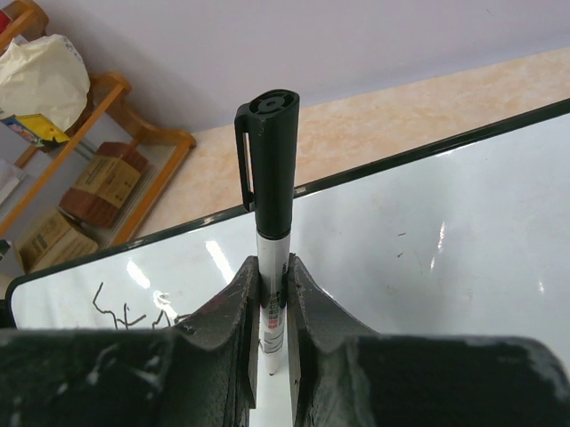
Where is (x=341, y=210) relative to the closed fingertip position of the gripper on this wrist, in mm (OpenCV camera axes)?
(33, -23, 31)

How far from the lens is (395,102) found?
1.603ft

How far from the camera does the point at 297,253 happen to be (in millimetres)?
191

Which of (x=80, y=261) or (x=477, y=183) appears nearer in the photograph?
(x=477, y=183)

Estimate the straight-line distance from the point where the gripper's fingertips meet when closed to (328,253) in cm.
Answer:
4.5

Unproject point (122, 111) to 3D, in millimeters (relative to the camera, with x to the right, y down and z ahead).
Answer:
(-314, -203, 670)

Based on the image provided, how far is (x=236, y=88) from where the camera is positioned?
599mm

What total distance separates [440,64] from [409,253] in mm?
416

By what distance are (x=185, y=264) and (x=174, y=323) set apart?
0.041m

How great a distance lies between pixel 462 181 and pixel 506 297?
57 millimetres

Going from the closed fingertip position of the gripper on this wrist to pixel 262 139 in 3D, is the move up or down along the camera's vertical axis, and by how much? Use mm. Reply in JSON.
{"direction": "up", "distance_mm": 37}

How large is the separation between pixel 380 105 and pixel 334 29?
0.397ft

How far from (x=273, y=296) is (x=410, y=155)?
96 mm

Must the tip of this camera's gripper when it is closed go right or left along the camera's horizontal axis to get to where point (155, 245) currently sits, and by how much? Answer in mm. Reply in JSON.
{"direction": "left", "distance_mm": 79}

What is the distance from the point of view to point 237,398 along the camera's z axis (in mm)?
66

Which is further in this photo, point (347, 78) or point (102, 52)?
point (102, 52)

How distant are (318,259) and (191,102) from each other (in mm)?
554

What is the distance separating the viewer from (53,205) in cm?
63.7

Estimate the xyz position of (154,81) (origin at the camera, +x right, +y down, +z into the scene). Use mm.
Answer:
(-234, -243, 624)

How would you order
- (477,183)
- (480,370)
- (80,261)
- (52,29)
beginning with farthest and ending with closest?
(52,29) → (80,261) → (477,183) → (480,370)

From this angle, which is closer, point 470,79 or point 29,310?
point 29,310

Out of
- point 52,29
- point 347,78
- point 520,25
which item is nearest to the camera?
point 520,25

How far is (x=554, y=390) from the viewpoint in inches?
1.22

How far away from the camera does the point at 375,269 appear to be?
0.177m

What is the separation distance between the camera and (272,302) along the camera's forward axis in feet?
0.422

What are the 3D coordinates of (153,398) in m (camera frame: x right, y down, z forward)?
(-0.013, 0.017, 0.033)

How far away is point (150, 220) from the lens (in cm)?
59.9
